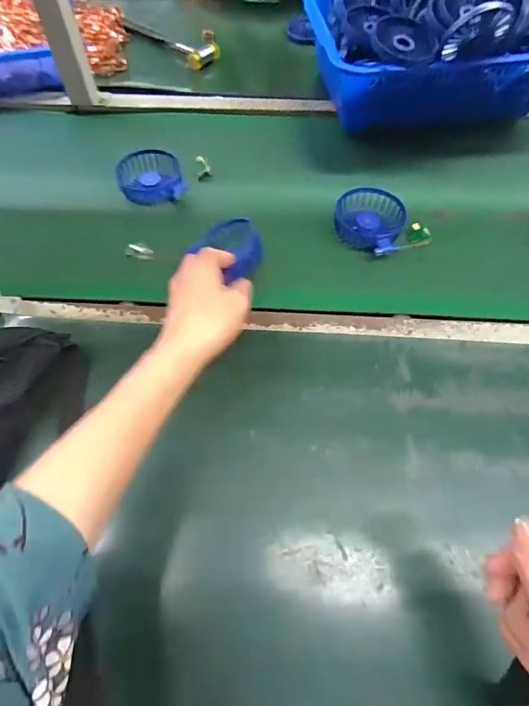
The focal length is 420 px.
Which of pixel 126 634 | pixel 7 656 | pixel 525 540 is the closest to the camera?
pixel 7 656

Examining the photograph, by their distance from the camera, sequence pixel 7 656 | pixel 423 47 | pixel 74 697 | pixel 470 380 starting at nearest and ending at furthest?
pixel 7 656 → pixel 74 697 → pixel 470 380 → pixel 423 47

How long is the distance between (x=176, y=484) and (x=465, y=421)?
0.287 m

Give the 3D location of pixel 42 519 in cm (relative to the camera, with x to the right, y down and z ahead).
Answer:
(-12.3, 9.2, 22.8)

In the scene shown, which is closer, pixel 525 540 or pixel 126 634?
pixel 525 540

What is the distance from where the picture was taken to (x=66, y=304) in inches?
18.87

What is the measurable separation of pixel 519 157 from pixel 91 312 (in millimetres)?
717

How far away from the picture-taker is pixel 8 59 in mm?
656

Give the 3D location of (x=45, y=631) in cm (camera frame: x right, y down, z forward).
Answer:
(-11.5, 14.6, 21.5)

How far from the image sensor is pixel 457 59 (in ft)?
1.834

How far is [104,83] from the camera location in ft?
2.375

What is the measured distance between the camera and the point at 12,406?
0.382 meters

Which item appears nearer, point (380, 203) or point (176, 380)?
point (176, 380)

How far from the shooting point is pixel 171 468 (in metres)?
0.400

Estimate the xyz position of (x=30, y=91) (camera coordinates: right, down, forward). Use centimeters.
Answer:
(-39.4, -43.9, 69.6)

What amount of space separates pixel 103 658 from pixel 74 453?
0.619ft

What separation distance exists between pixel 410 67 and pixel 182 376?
20.72 inches

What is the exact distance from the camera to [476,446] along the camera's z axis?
40.3 cm

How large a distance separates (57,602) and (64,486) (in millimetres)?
60

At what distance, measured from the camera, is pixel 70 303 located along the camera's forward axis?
0.481m

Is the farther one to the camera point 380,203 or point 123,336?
point 380,203

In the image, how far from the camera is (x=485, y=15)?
0.519m

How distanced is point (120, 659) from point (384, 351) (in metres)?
0.360
